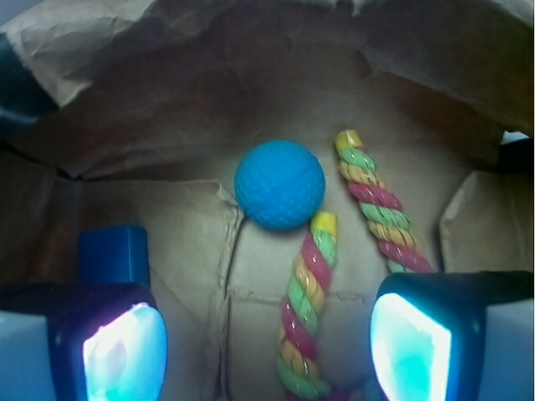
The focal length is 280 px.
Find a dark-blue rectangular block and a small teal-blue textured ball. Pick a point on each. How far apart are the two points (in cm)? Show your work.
Dark-blue rectangular block: pixel (114, 255), depth ≈ 12.9 cm
Small teal-blue textured ball: pixel (279, 185), depth ≈ 11.0 cm
Offset across the image ≈ 8.3 cm
Depth offset = 12.9 − 11.0 = 1.9 cm
Distance = √(offset across the image² + depth offset²) = √(8.3² + 1.9²) = 8.5 cm
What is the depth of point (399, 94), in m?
0.131
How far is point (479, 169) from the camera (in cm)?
14.3
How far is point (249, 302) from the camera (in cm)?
13.2
